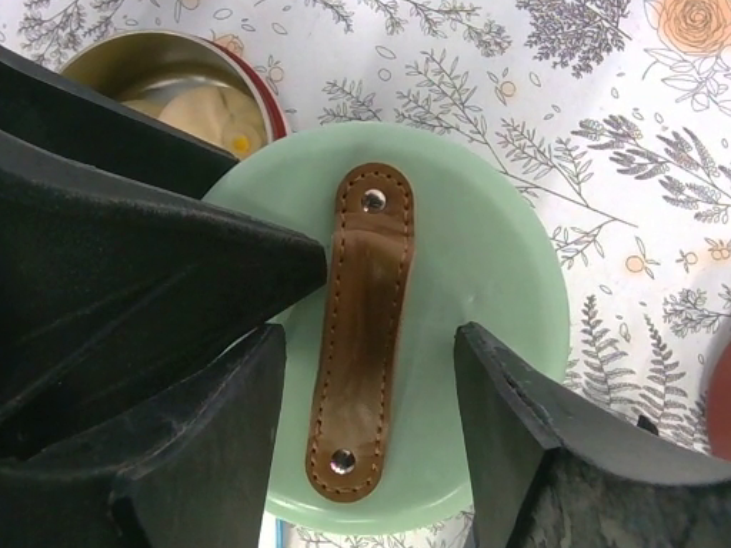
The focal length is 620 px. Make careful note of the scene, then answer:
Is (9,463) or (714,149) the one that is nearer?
(9,463)

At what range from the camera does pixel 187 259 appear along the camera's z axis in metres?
0.12

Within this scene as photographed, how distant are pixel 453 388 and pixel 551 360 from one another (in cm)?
2.5

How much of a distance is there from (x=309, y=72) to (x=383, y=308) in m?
0.21

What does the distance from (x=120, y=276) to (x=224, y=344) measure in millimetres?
33

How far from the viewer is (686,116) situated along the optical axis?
300 mm

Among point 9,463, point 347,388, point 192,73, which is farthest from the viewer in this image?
point 192,73

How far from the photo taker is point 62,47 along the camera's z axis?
32.0 cm

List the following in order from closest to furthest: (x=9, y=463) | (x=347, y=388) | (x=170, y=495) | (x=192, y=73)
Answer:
(x=170, y=495), (x=9, y=463), (x=347, y=388), (x=192, y=73)

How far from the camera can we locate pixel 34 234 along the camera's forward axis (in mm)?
98

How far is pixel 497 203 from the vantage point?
150 millimetres

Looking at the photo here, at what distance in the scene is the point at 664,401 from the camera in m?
0.30

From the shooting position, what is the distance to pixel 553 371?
14.9 cm

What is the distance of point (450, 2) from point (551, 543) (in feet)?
0.95

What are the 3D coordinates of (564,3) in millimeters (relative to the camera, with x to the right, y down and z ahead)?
(99, -135, 303)

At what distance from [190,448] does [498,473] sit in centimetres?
5.0

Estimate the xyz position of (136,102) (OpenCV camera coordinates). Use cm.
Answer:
(-10.9, -8.2, 29.2)

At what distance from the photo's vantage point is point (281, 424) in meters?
0.15

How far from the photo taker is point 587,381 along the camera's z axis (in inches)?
12.04

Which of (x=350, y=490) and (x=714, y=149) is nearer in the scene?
(x=350, y=490)

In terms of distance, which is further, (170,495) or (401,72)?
(401,72)

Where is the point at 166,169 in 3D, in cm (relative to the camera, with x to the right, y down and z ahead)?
(-5.3, -2.8, 16.4)

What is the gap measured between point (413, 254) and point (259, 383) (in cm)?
5.0
